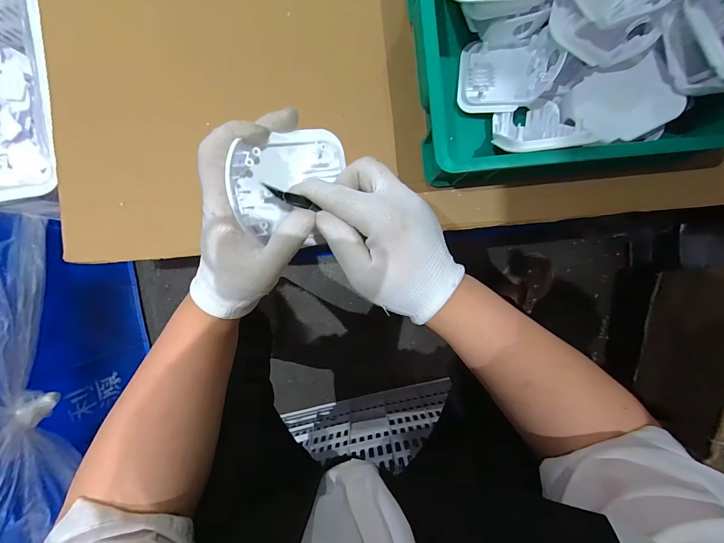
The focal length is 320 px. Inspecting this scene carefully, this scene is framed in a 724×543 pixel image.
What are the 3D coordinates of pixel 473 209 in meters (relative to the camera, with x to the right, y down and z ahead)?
(0.136, -0.076, 0.387)

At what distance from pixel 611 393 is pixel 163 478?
0.36 meters

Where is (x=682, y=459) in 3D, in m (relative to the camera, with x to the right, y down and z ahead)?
(0.222, 0.130, 0.219)

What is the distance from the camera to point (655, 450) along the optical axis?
224 mm

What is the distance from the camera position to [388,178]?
0.22 m

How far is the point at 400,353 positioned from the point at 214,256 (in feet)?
2.11

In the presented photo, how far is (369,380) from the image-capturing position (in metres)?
0.77

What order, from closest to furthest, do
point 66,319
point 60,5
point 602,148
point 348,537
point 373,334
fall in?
1. point 348,537
2. point 602,148
3. point 60,5
4. point 66,319
5. point 373,334

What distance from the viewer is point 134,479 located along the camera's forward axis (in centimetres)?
23.9

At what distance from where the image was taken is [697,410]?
0.40m

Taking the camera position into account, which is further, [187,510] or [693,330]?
[693,330]

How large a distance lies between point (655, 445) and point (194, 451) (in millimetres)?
356

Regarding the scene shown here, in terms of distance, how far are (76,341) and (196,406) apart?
1.454ft

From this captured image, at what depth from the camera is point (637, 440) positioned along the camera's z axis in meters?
0.23

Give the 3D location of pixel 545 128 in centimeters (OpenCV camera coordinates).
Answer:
(20.7, -16.2, 35.6)

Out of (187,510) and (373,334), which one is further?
(373,334)

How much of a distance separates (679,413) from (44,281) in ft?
3.23

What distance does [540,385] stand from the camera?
24.0 cm

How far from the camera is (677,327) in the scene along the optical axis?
1.455 feet

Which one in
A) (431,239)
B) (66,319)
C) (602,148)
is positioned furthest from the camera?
(66,319)

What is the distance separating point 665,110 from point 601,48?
88mm

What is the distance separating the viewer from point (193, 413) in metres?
0.26

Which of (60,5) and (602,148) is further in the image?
(60,5)
